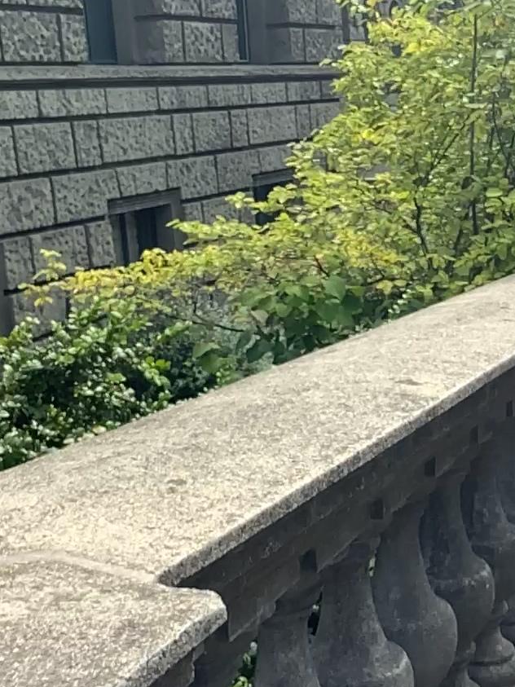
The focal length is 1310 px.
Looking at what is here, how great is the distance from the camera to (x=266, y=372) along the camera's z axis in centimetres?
190

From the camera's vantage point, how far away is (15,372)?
2.90 metres

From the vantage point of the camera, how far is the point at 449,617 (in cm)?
241

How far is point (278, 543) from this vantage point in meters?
1.51

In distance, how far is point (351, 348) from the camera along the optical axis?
2.11 m

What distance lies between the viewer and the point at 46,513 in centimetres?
118

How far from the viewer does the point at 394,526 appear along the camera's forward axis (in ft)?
7.08

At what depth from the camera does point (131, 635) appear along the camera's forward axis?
3.03ft
